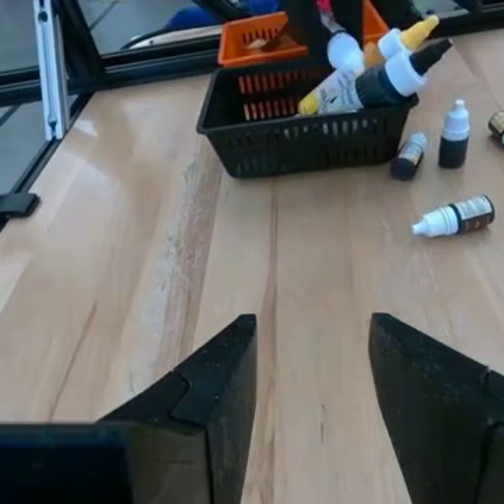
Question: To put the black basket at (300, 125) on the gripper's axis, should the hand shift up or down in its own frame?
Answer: Up

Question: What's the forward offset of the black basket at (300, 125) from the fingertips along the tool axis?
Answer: About 23.9 centimetres

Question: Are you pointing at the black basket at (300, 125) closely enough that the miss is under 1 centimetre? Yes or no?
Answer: No

